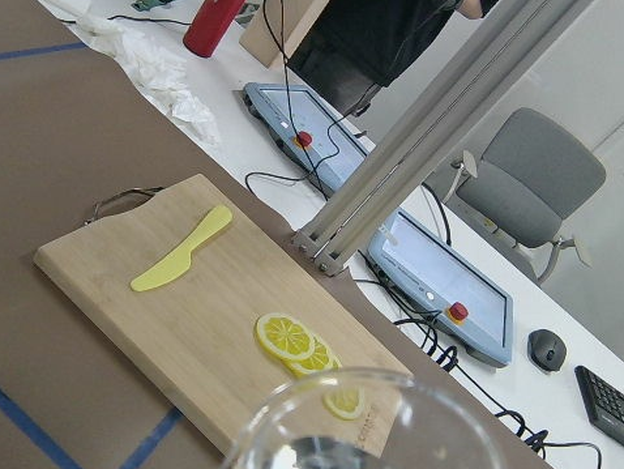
Quick one: depth of the spot at (526, 51)? Roughly is fine.
550 mm
how far is the spot at (195, 294) from the spot at (526, 51) in real life
Roughly is fine.
376 mm
distance camera the spot at (16, 450)
Roughly is fine.
388 mm
I'd like the distance from the camera to the spot at (195, 294). Roughly is fine.
548 mm
am i right that the spot at (350, 17) is further from camera than the spot at (582, 157)
No
Work out how far the spot at (28, 11) is from the camera's viewpoint. Roughly is fine.
728 mm
Measure the spot at (28, 11) to the spot at (548, 314), straight line. Roughly is fine.
1117 mm
Check: the spot at (548, 314) nearer than 2000 mm to camera?
Yes
